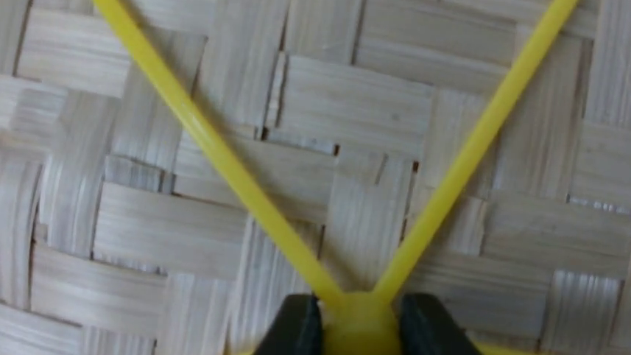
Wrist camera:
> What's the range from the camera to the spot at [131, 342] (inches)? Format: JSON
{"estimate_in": 5.0}
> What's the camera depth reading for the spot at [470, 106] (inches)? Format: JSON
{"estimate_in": 4.8}
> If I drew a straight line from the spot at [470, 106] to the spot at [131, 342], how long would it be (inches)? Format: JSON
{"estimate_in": 3.0}
